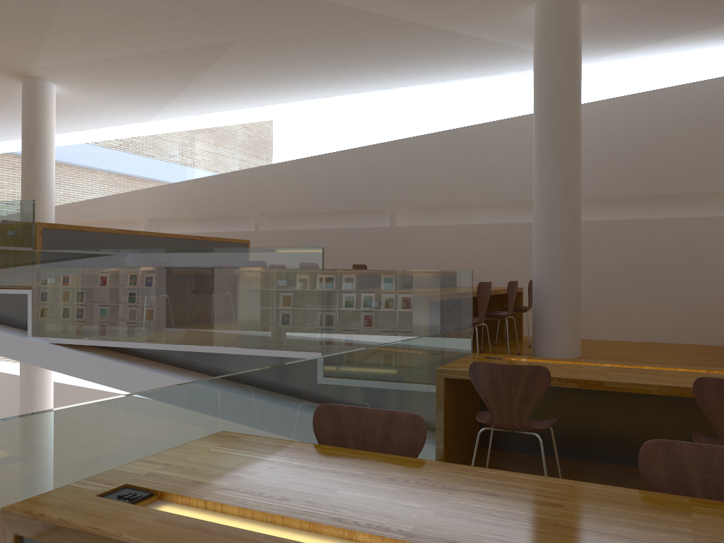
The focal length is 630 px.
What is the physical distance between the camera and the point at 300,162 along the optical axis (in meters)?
9.00

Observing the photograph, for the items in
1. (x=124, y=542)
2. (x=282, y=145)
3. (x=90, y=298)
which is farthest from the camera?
(x=282, y=145)

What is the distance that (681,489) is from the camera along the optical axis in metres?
1.58

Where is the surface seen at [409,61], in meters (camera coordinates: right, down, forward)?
(0.56, -2.51, 7.51)

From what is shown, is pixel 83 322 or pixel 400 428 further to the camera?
pixel 83 322

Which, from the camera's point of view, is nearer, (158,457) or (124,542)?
(124,542)

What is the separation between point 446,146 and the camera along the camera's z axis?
8.05m

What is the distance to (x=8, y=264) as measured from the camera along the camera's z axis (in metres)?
5.67

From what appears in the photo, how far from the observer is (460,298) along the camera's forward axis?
4.16 meters

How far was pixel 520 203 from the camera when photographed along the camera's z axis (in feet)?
25.7

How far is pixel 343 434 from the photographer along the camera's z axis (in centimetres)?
200

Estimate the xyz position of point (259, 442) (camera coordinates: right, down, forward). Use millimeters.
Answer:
(-310, 518, 1903)

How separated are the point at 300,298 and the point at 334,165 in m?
4.49

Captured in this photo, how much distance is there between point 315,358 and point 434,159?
594 centimetres

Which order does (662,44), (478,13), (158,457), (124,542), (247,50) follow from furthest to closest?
(247,50)
(662,44)
(478,13)
(158,457)
(124,542)

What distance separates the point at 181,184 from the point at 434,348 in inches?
291

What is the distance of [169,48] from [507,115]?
13.7ft

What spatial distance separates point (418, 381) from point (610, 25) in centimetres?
472

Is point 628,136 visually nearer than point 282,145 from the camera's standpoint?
Yes

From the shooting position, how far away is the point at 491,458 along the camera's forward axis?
381cm

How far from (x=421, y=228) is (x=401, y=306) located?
4.00 meters

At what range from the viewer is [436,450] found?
3.43 meters

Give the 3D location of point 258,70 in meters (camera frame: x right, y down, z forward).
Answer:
(-1.31, -2.55, 7.94)
